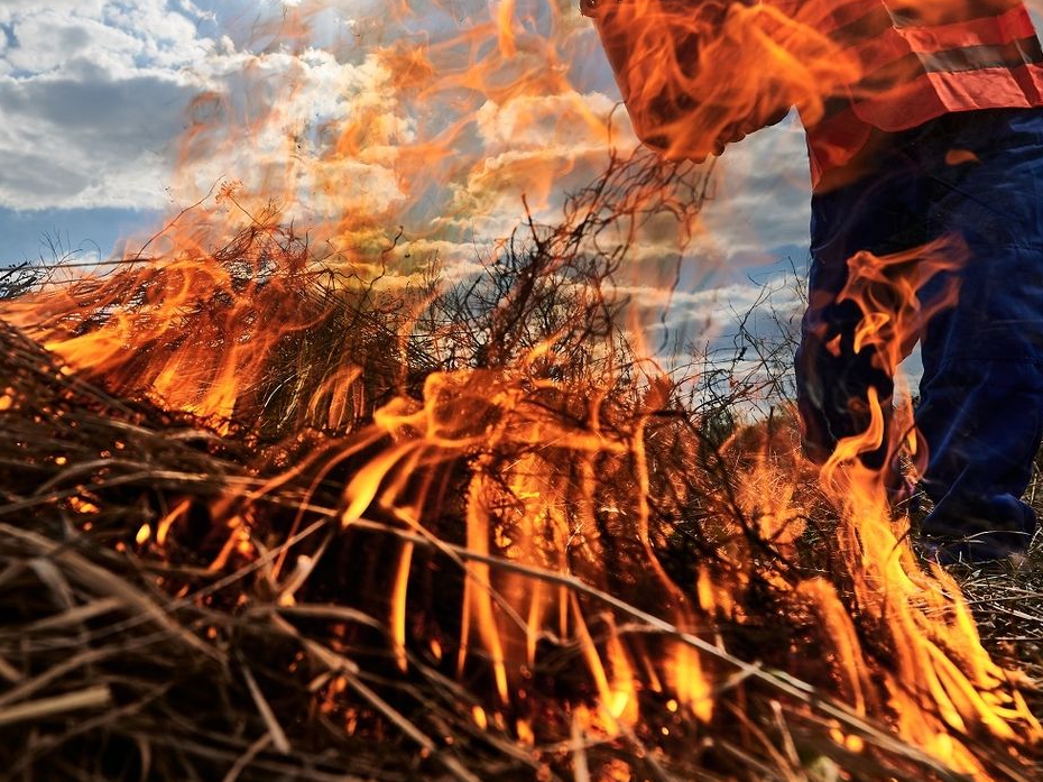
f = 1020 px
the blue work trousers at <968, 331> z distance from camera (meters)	2.14
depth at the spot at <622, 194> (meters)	1.74
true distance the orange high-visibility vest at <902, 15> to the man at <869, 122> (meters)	0.24
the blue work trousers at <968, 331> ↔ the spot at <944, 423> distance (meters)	0.20
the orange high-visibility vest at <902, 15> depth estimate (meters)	2.20
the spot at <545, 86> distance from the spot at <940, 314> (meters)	0.98
